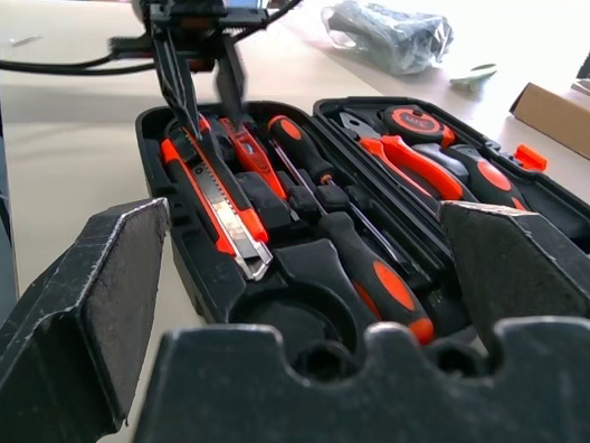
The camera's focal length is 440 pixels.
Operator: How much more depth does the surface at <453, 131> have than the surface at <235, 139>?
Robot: 95 mm
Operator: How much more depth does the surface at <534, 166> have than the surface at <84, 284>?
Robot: 314 mm
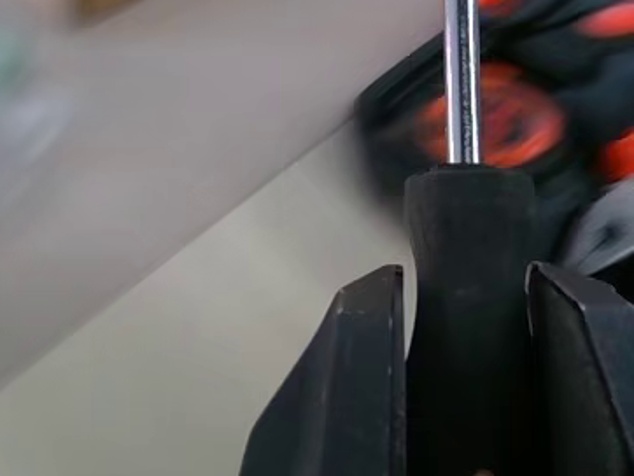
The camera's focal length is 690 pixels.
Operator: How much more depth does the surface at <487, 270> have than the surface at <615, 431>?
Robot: 32 mm
